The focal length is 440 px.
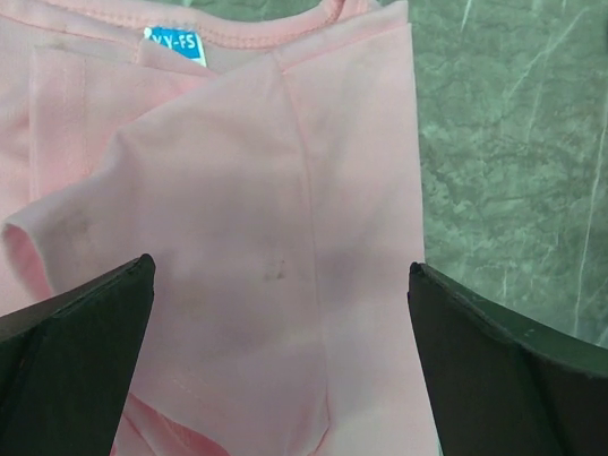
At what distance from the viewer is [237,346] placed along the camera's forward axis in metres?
0.187

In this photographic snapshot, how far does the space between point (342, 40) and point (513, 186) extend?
14.8 centimetres

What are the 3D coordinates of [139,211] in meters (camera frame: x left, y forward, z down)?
(0.063, 0.170, -0.007)

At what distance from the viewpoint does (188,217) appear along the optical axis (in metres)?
0.184

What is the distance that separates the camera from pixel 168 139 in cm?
18.1

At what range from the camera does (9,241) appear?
139 mm

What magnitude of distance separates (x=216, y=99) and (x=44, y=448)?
140mm

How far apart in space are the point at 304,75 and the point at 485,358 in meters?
0.150

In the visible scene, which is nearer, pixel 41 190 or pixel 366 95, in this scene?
pixel 41 190

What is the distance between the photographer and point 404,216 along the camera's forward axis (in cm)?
23.9

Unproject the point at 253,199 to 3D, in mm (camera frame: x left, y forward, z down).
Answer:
(23, 199, -13)

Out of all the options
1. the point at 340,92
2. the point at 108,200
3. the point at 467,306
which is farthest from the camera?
the point at 340,92

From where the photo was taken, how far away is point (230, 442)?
0.565ft

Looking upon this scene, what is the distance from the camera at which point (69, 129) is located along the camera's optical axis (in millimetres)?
169

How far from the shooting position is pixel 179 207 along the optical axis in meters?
0.182

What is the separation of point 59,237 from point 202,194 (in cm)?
6.1

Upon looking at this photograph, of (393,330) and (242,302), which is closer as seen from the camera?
(242,302)

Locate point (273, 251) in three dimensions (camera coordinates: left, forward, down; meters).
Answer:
(0.014, 0.204, 0.011)

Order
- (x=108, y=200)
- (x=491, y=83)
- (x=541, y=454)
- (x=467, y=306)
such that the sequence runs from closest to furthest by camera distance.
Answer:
(x=541, y=454), (x=467, y=306), (x=108, y=200), (x=491, y=83)

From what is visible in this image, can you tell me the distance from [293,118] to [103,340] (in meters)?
0.128

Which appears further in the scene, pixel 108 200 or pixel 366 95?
pixel 366 95

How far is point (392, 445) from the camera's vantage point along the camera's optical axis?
231 millimetres

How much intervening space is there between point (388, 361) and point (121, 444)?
13.0 cm
